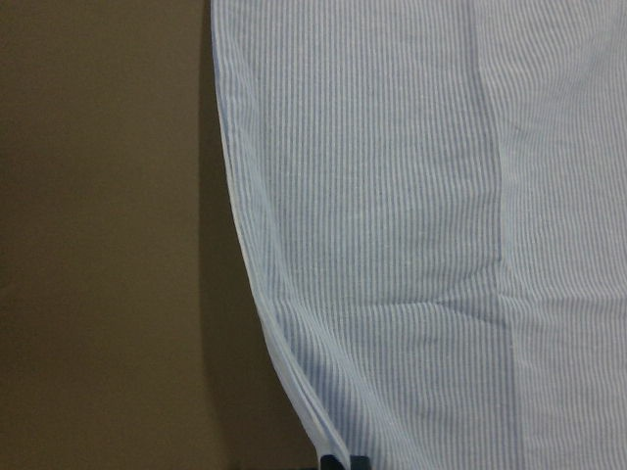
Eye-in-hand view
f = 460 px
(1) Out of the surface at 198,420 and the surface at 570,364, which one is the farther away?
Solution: surface at 570,364
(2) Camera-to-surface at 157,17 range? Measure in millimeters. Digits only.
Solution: 208
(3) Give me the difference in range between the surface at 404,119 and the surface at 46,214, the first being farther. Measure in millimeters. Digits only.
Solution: 33
